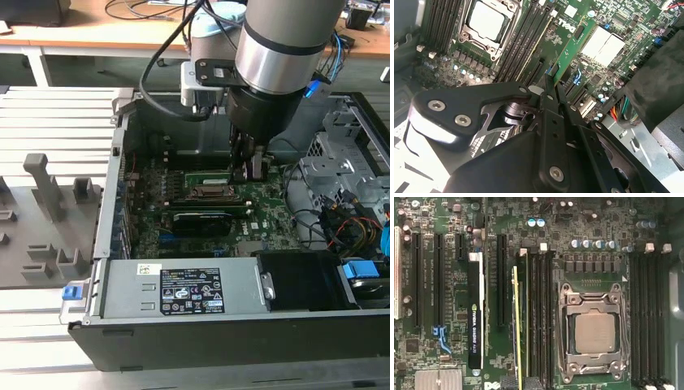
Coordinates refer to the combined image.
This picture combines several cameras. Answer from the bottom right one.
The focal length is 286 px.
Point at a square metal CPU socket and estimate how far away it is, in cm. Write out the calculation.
Pixel: (593, 332)
Edge pixels: (595, 309), (595, 353)
Apparent size = 353 − 309 = 44 px
Physical size ≈ 4.5 cm
Distance from the camera = focal length × physical size ÷ apparent size = 286 × 4.5 ÷ 44 = 29.2 cm
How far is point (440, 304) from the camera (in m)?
0.273
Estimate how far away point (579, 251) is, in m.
0.297
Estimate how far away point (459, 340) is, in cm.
27.9
